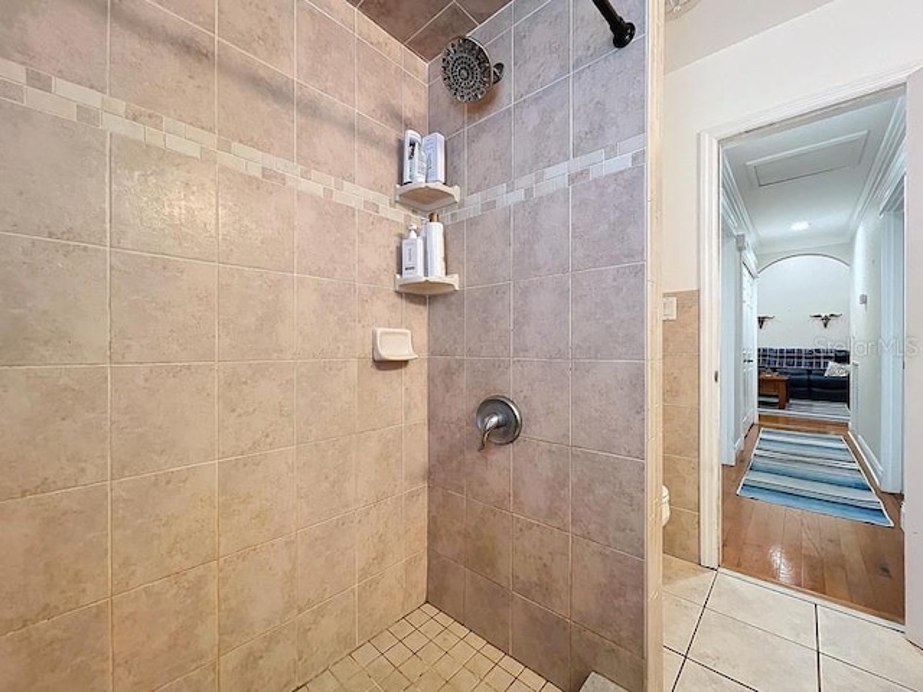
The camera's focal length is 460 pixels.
Input: Which one's further back, the shampoo bottle @ x=434, y=247 or the door frame @ x=716, y=312?
Output: door frame
Input: Along the viewing direction, how far away is the point at x=56, y=82? I need it in m.
Output: 1.10
Input: what's the real distance the door frame @ x=716, y=312 to the shampoo bottle @ x=434, y=247
I need it in m.
Output: 1.32
